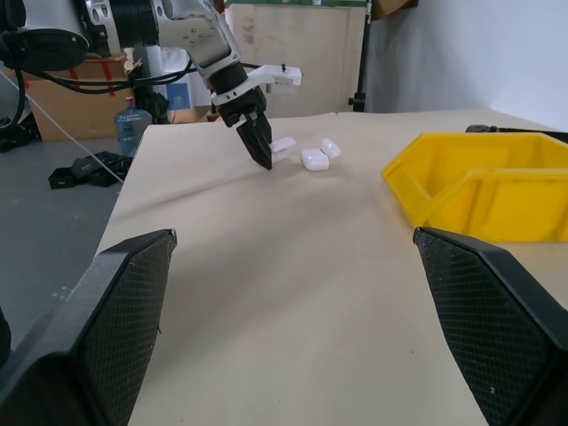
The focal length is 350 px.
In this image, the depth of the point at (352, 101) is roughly 115 cm.
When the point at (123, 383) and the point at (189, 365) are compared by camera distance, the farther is the point at (189, 365).
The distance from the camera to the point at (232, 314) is 26 cm.
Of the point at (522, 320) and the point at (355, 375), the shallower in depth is the point at (522, 320).
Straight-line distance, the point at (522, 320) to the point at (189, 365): 21 cm.
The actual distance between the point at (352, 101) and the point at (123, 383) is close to 118 cm.
